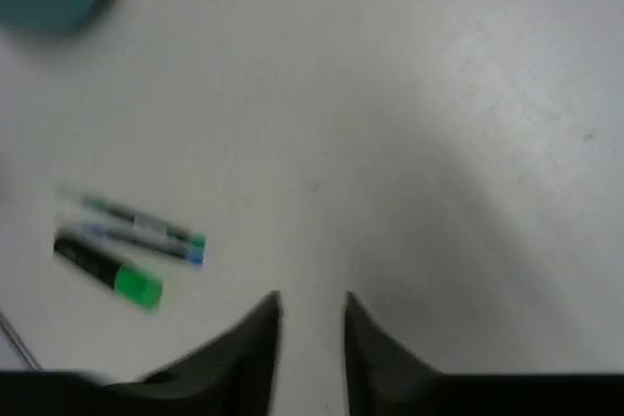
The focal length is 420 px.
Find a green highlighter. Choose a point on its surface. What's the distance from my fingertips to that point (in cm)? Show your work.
Where the fingertips would meet: pixel (312, 300), depth ≈ 14.9 cm
Green highlighter: pixel (132, 283), depth ≈ 33.4 cm
Ahead = object depth - fingertip depth = 33.4 - 14.9 = 18.5 cm
Right of the fingertips ≈ -15.1 cm
Down from the fingertips ≈ 0.8 cm
Total distance = √(ahead² + right² + down²) = √(18.5² + (-15.1)² + 0.8²) = 23.9 cm
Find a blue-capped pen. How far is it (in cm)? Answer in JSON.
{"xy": [182, 252], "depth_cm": 32.9}
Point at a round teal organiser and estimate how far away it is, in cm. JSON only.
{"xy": [39, 10], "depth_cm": 27.8}
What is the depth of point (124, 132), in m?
0.32
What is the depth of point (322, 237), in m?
0.29
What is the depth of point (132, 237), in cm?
34.2
